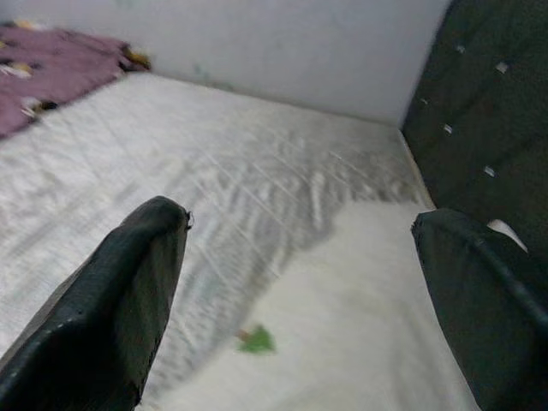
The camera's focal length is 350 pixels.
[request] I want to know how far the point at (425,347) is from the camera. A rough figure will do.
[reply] Approx. 35 centimeters
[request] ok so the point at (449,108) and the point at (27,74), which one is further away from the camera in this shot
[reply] The point at (27,74)
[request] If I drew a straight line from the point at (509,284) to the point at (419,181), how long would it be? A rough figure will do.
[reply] Approx. 102 centimeters
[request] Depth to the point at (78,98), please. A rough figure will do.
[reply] Approx. 111 centimeters
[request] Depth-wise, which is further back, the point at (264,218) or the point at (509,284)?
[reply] The point at (264,218)
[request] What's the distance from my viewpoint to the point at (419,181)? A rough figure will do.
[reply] Approx. 101 centimeters
